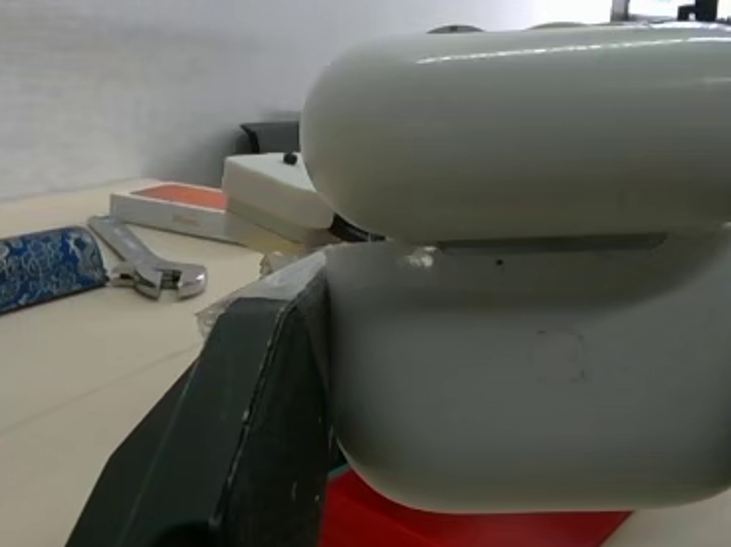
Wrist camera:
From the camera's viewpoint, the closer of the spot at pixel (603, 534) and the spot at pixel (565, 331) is the spot at pixel (565, 331).
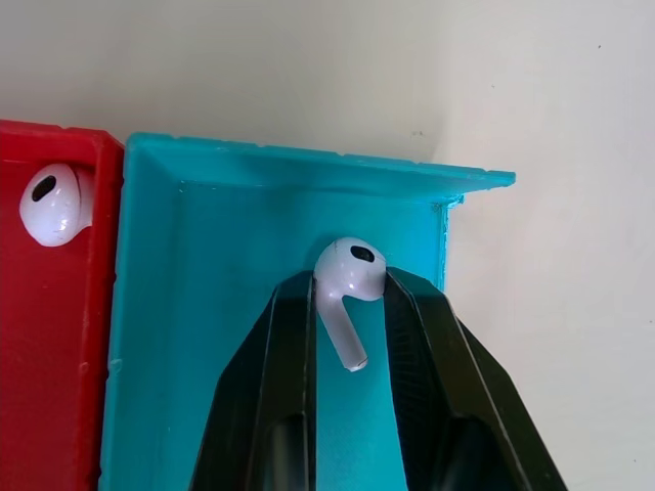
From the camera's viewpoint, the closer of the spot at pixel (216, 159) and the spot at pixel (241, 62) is the spot at pixel (216, 159).
